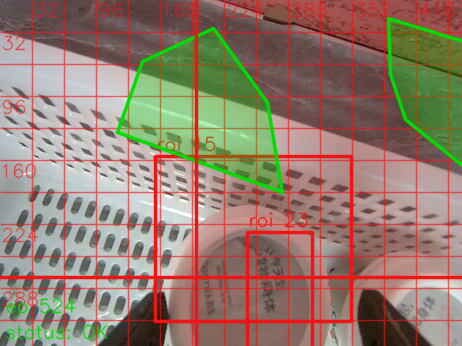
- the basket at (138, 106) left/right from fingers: 4.5 centimeters left
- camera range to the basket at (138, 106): 9.8 centimeters
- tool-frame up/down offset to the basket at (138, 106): 6.0 centimeters up
